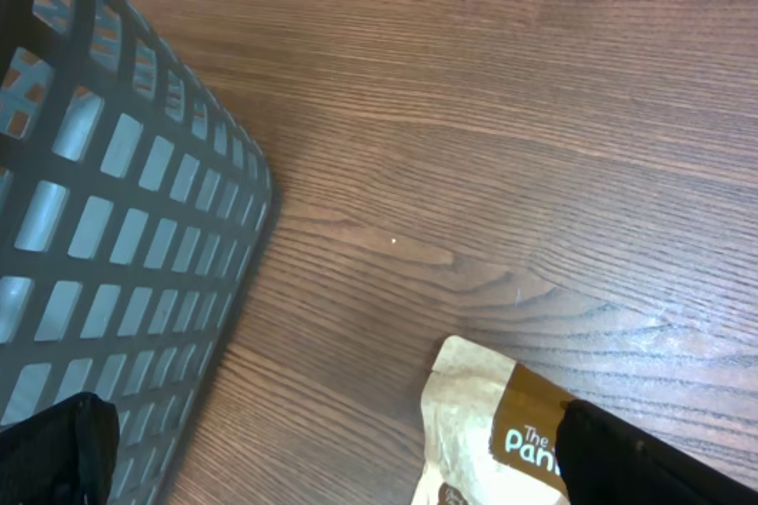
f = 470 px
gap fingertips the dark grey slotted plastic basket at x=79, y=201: 137mm
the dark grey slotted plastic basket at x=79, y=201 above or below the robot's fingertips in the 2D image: above
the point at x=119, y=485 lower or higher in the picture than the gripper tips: lower
